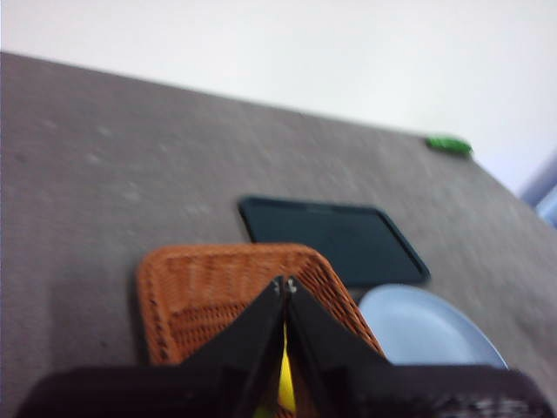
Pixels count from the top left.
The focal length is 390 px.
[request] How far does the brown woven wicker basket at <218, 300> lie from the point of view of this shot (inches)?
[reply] Roughly 15.2 inches.
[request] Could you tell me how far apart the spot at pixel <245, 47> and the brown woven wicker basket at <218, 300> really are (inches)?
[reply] Roughly 21.5 inches.
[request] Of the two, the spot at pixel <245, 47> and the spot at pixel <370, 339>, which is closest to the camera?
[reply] The spot at pixel <370, 339>.
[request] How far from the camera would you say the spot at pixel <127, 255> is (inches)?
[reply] Roughly 16.0 inches.
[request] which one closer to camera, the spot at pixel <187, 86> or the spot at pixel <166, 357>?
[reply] The spot at pixel <166, 357>.
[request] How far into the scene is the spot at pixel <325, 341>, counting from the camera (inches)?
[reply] Roughly 3.4 inches.
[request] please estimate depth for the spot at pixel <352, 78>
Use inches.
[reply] Roughly 35.1 inches.
